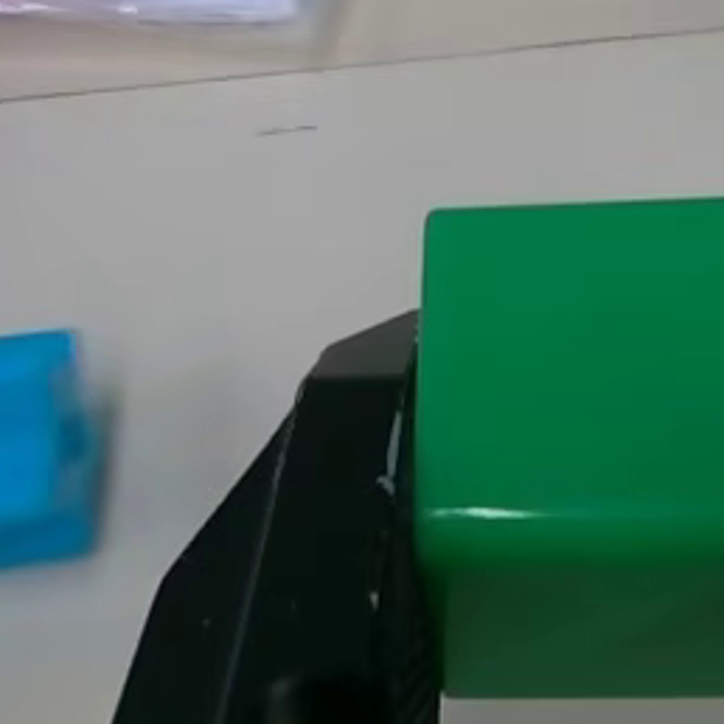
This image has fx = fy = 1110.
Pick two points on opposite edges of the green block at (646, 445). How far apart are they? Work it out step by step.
True size ≈ 3.5 cm
Edges: (636, 203), (657, 696)
Size in the image = √((657 - 636)² + (696 - 203)²) = 493 px
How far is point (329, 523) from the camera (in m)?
0.06
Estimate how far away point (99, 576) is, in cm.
16.3
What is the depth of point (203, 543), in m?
0.06
